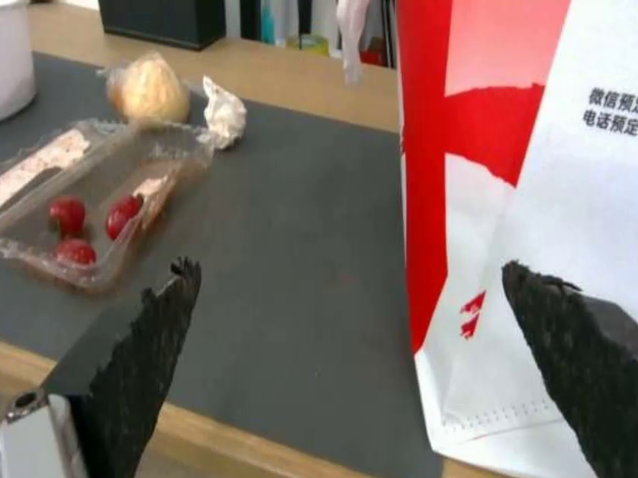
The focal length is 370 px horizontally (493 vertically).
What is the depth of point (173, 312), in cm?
11.5
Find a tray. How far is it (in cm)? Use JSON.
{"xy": [146, 161], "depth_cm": 42.9}
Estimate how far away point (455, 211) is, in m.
0.19
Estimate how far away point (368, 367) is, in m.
0.27
